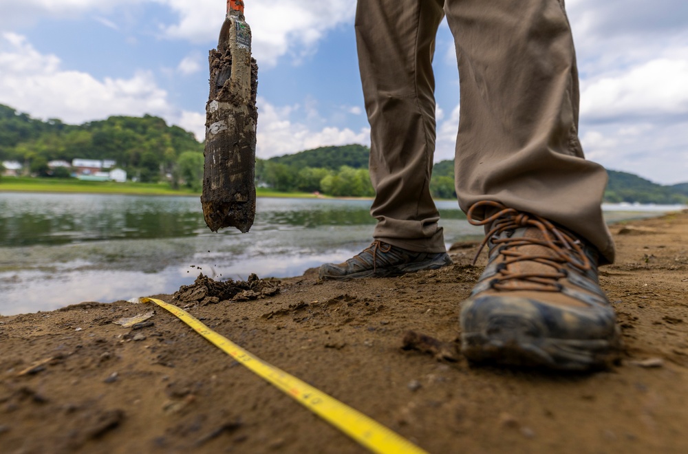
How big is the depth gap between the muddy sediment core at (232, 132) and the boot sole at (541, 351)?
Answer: 0.308 m.
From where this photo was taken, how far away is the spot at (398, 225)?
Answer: 0.797 m.
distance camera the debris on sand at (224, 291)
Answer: 0.724 m.
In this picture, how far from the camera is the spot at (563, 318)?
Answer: 0.328 m.
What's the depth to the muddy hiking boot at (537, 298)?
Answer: 0.348 m.
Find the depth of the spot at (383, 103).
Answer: 0.775 m.
